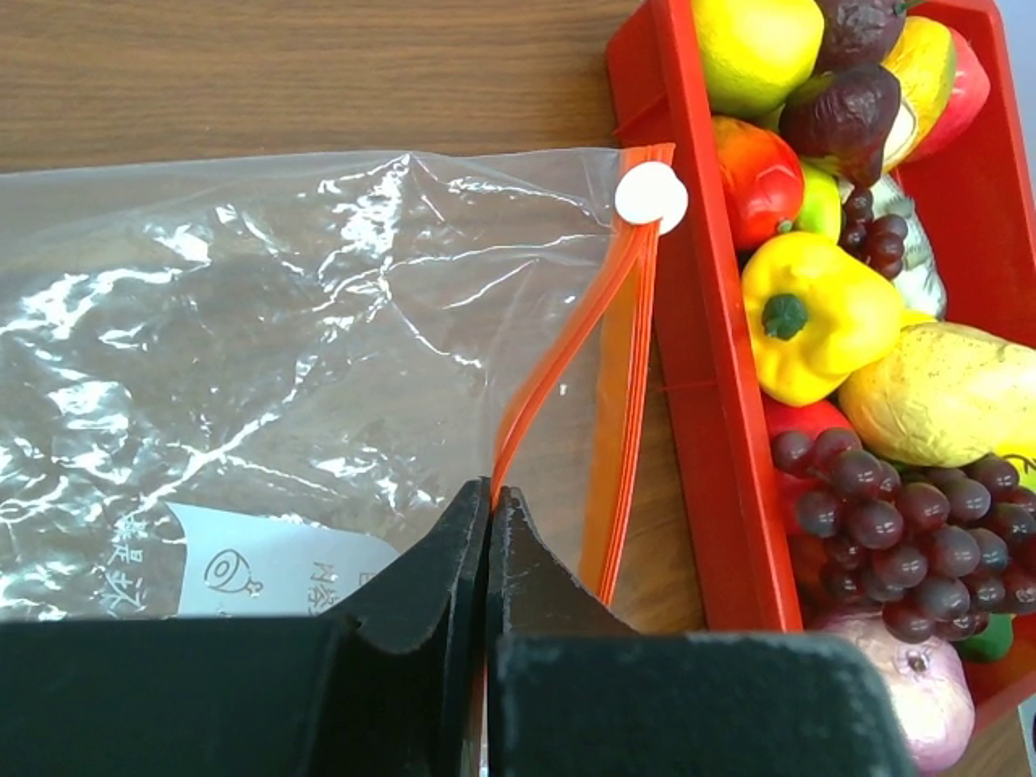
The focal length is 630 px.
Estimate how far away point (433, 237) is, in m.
0.308
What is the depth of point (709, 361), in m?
0.314
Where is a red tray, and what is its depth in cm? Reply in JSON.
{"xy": [973, 193], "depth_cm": 43.3}
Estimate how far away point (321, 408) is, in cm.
27.9
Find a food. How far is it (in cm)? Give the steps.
Position in the image: (821, 311)
Edge pixels: (763, 247), (851, 371)
Span in pixels = √((851 - 763)² + (371 - 247)²) = 152 px
True span ≈ 6.7 cm
Distance from the camera = focal length × true span / span in pixels = 630 × 6.7 / 152 = 27.8 cm
